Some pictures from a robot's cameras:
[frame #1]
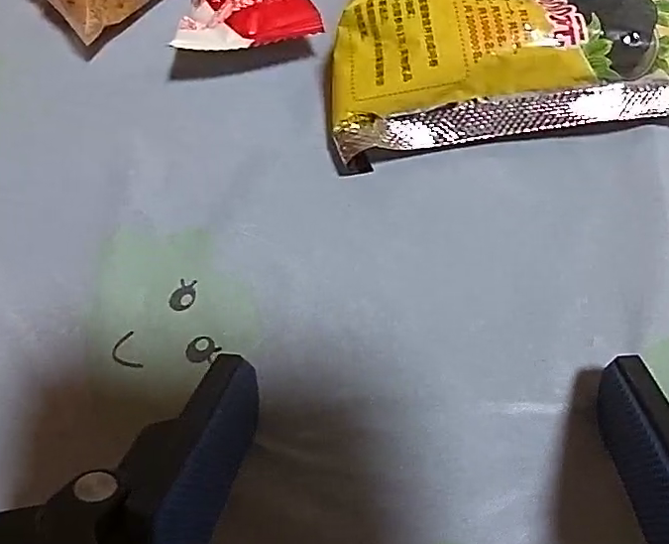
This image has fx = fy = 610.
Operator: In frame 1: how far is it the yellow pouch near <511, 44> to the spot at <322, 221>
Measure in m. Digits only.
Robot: 0.064
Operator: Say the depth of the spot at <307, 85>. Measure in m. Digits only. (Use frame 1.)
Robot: 0.174
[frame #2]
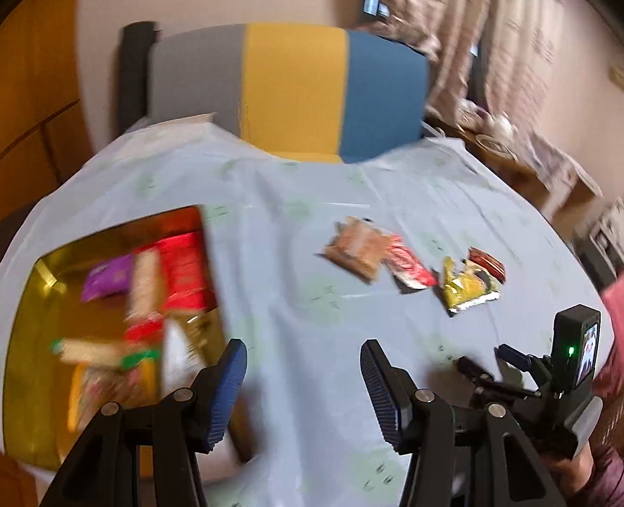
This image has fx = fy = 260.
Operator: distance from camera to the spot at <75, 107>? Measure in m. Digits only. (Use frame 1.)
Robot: 0.185
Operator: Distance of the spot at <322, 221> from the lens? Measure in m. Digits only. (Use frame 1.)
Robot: 0.148
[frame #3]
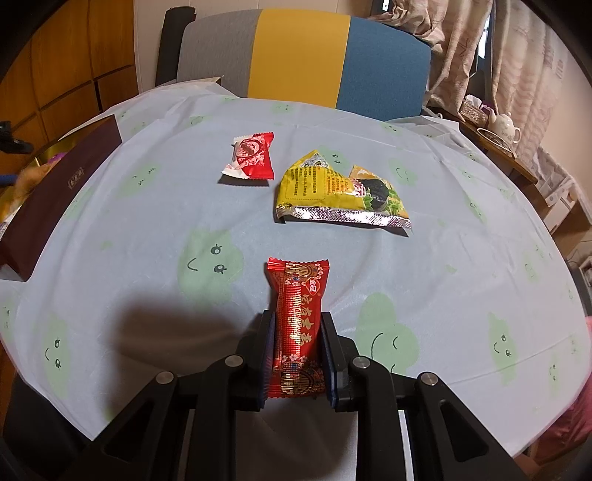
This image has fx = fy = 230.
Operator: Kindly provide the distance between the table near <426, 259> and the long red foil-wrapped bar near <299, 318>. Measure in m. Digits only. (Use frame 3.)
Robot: 0.128
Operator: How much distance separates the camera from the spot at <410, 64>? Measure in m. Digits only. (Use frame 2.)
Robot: 0.820
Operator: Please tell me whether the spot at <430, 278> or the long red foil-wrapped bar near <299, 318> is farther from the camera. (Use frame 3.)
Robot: spot at <430, 278>
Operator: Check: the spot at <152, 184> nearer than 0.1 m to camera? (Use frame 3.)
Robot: No.
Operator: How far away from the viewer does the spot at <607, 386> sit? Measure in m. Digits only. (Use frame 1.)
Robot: 0.106
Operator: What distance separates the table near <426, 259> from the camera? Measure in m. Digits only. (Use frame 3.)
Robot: 0.168
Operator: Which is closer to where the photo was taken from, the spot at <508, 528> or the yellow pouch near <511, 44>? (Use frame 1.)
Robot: spot at <508, 528>
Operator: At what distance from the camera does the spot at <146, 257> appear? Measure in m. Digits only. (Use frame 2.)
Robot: 0.248
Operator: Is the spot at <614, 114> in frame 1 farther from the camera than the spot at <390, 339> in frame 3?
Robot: Yes.
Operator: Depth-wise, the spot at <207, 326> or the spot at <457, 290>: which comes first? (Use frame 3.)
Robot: spot at <207, 326>
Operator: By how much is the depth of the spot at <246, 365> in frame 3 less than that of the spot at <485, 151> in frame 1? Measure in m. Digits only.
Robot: 0.078
